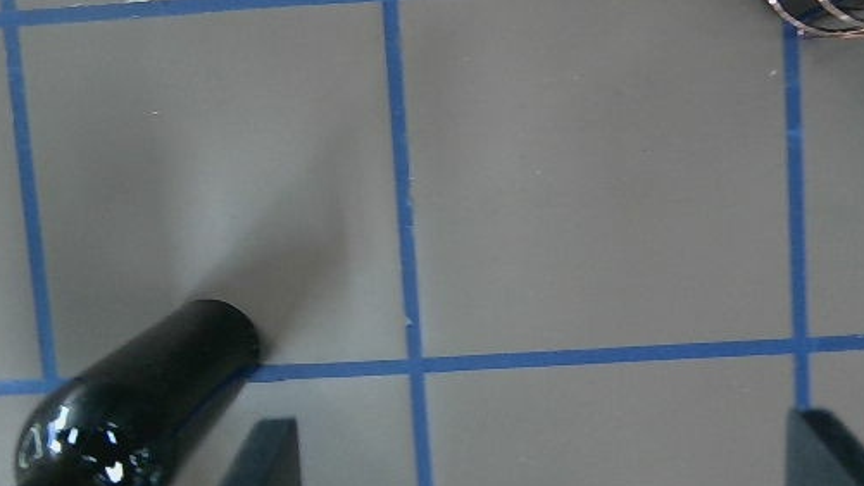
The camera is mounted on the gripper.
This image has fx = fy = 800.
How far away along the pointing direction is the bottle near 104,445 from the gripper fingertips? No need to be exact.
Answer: ~18 cm.
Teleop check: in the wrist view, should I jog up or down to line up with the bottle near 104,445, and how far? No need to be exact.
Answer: 9 cm down.
